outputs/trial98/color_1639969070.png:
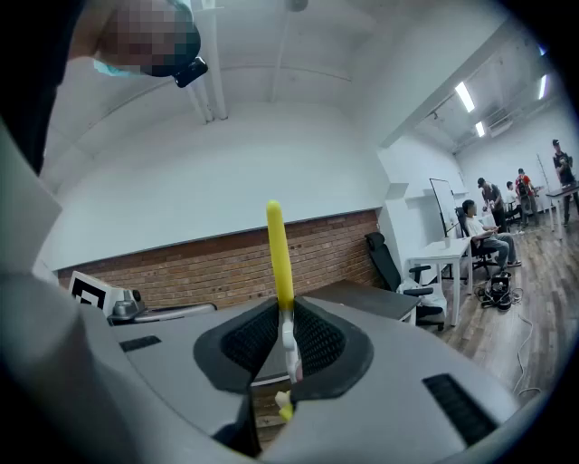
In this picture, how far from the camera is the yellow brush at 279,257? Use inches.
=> It's roughly 3.8 inches from the lens.
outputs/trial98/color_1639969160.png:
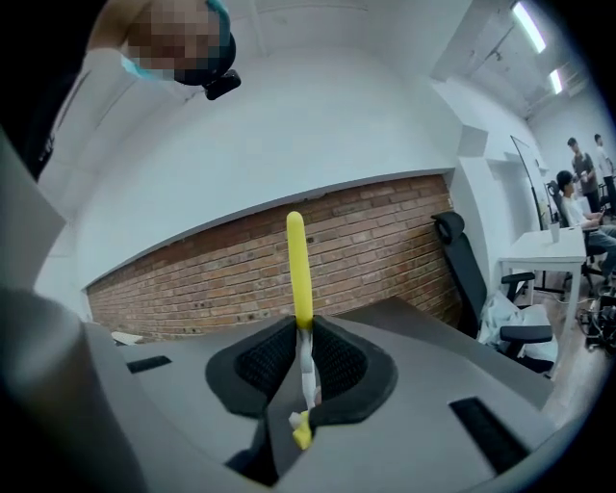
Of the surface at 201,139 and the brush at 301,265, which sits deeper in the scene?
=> I'd go with the surface at 201,139.
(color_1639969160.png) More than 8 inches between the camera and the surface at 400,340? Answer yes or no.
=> Yes.
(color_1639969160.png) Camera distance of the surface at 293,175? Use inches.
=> Close to 26.8 inches.
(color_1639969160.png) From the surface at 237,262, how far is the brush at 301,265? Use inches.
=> Close to 32.7 inches.
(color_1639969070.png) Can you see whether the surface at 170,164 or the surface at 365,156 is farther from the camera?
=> It's the surface at 365,156.
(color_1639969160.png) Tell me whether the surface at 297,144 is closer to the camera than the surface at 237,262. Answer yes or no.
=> Yes.
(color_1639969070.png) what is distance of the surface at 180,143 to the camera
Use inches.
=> The depth is 43.7 inches.
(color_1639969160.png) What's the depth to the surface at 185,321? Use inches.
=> 31.6 inches from the camera.
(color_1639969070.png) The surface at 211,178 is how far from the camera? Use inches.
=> About 43.7 inches.
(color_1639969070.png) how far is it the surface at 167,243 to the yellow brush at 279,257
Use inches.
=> Estimated: 52.6 inches.
